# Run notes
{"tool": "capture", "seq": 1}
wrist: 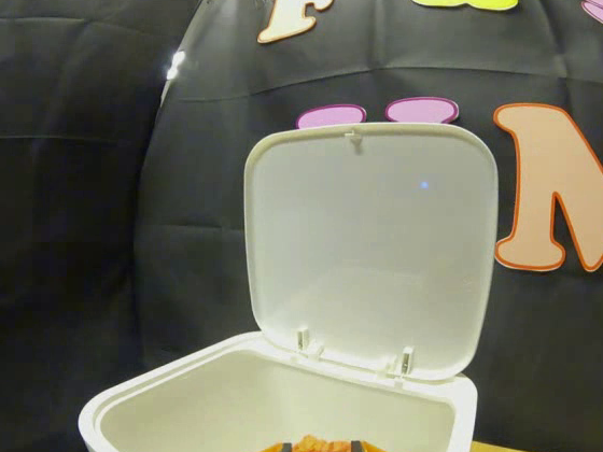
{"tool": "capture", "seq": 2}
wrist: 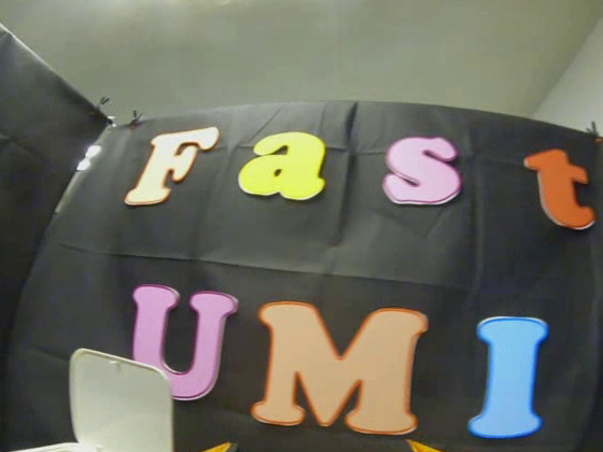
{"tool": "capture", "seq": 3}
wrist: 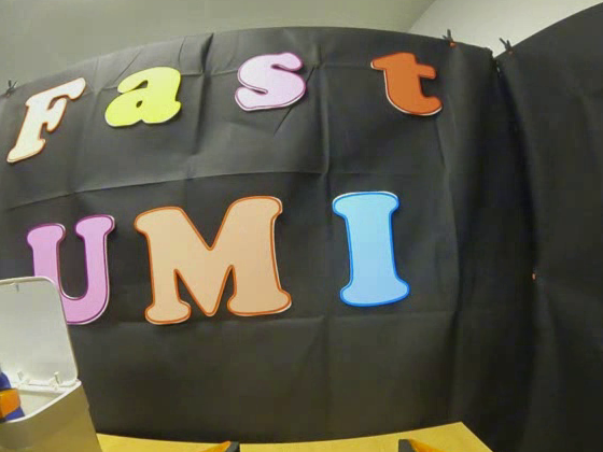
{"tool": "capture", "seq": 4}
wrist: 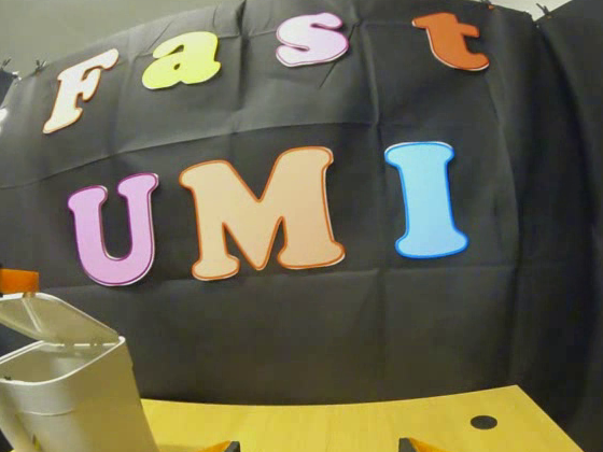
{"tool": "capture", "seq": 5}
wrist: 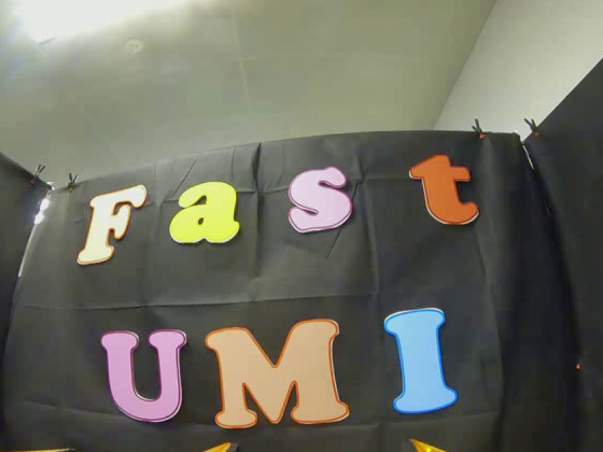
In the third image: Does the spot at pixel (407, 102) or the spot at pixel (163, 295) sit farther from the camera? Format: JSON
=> {"result": "spot at pixel (407, 102)"}
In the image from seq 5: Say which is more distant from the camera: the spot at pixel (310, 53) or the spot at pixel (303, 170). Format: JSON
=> {"result": "spot at pixel (310, 53)"}
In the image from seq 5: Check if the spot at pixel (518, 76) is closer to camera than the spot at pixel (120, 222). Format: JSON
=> {"result": false}
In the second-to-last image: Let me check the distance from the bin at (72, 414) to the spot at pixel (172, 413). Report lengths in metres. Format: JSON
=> {"result_m": 0.464}
